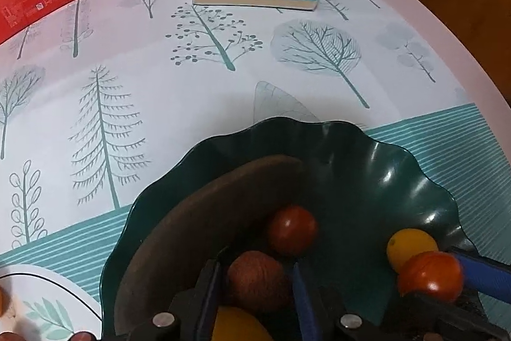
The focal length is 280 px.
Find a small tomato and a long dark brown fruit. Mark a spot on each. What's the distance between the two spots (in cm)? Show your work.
Small tomato: pixel (290, 229), depth ≈ 14.3 cm
Long dark brown fruit: pixel (210, 208), depth ≈ 13.5 cm
Gap in the image plane ≈ 4.2 cm
Depth gap = 14.3 − 13.5 = 0.8 cm
Total distance = √(gap in the image plane² + depth gap²) = √(4.2² + 0.8²) = 4.3 cm
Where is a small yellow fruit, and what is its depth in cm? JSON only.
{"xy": [411, 246], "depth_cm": 14.3}
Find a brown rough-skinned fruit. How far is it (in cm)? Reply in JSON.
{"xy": [257, 285], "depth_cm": 11.4}
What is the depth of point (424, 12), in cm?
30.7
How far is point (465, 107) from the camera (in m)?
0.233
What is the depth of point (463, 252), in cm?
11.5
